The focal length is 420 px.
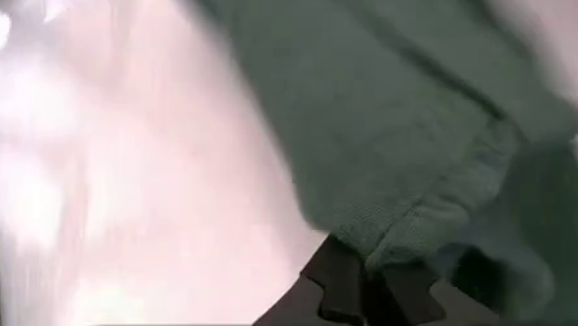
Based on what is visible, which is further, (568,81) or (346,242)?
(568,81)

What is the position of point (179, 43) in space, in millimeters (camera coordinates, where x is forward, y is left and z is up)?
(427, 108, 119)

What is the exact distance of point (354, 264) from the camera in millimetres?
79

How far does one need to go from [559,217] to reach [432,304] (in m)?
0.233

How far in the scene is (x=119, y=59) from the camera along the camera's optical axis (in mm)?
445

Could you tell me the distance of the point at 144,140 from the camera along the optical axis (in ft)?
1.294

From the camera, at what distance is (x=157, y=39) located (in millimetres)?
439

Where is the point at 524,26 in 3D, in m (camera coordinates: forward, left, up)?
(0.317, -0.184, 0.107)

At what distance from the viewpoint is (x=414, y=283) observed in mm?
70

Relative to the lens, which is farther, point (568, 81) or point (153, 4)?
point (153, 4)

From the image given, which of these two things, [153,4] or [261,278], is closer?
[261,278]

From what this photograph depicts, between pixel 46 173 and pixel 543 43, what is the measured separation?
1.483 ft

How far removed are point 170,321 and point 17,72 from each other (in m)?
0.349

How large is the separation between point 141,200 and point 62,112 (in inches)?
5.93

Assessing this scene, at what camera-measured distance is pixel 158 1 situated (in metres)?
0.459

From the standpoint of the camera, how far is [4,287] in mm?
379

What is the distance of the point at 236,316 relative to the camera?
11.98 inches
